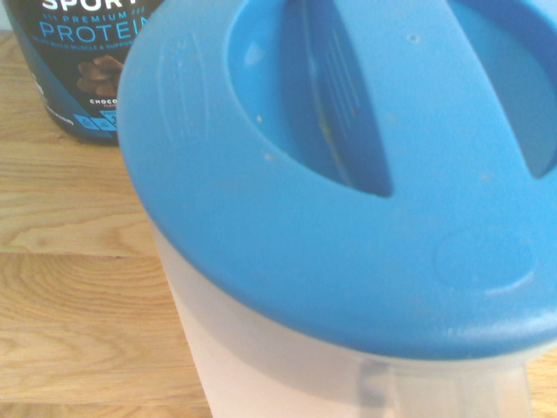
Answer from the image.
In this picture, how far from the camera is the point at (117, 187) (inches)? 15.5in
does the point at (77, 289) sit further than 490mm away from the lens No
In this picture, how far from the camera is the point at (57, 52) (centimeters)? 33.5cm
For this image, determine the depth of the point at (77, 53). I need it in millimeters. 334mm
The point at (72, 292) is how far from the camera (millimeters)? 345mm
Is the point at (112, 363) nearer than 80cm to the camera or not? Yes
